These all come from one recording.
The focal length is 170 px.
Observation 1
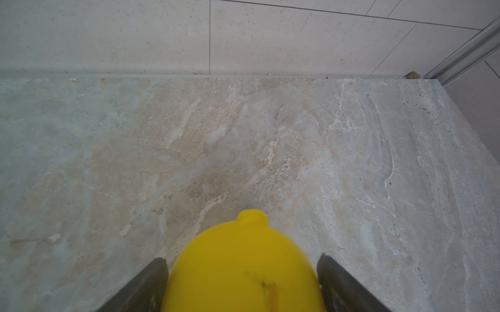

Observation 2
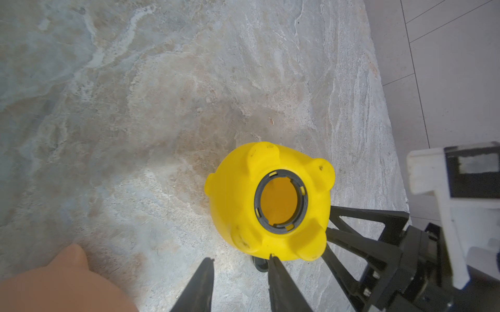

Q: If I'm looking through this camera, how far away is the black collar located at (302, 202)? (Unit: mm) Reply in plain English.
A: The image puts the black collar located at (302, 202) at a depth of 141 mm.
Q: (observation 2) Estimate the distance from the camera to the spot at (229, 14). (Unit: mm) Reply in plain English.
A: The distance from the camera to the spot at (229, 14) is 220 mm.
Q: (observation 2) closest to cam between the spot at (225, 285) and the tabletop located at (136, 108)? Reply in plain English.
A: Measured from the camera, the closer of the spot at (225, 285) and the tabletop located at (136, 108) is the tabletop located at (136, 108).
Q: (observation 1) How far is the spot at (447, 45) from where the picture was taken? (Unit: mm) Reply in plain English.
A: The spot at (447, 45) is at a depth of 277 mm.
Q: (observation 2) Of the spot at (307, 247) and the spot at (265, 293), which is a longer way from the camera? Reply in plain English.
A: Comparing the spot at (265, 293) and the spot at (307, 247), the more distant object is the spot at (265, 293).
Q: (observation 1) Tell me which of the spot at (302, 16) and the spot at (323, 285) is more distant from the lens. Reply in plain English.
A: Of the spot at (302, 16) and the spot at (323, 285), the more remote from the camera is the spot at (302, 16).
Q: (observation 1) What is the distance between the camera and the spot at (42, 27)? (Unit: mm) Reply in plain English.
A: Seen from the camera, the spot at (42, 27) lies at a depth of 172 mm.
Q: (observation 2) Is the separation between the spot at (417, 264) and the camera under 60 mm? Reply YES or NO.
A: NO
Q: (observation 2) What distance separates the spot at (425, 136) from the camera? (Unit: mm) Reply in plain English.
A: Seen from the camera, the spot at (425, 136) lies at a depth of 404 mm.
